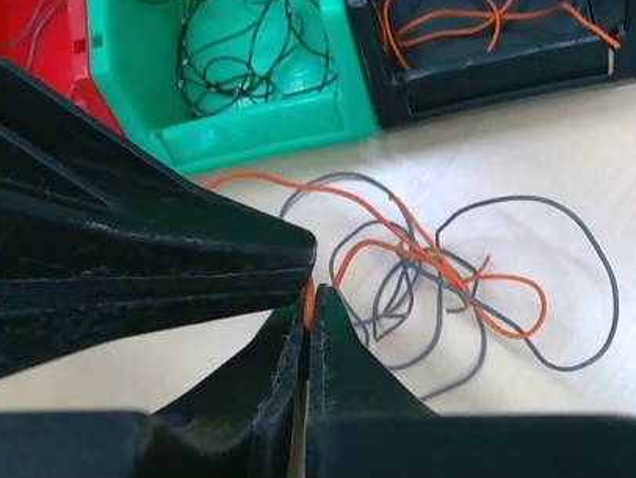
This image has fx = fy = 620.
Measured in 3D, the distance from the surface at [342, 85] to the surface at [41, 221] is 20 cm.
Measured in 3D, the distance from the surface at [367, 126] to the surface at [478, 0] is 9 cm.
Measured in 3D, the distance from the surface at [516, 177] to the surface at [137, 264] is 24 cm.
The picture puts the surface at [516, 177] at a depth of 30 cm.
